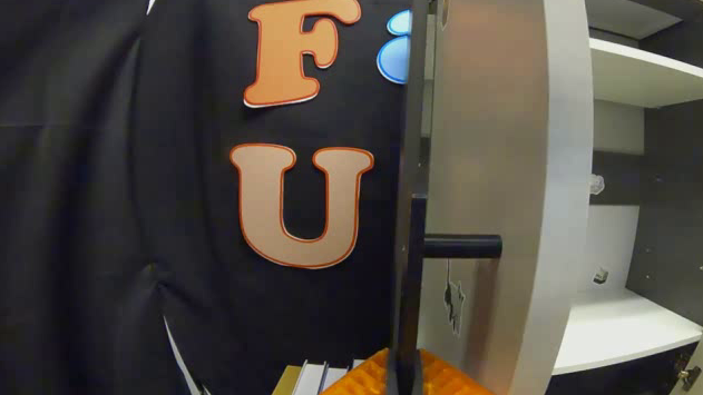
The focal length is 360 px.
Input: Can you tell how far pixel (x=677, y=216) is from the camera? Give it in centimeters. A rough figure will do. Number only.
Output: 28
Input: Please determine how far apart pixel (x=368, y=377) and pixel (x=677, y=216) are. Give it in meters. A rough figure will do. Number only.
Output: 0.40
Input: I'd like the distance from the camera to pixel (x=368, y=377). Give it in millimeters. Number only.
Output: 116
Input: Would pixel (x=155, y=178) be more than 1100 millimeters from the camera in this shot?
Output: no
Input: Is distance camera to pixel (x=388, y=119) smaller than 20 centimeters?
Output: no
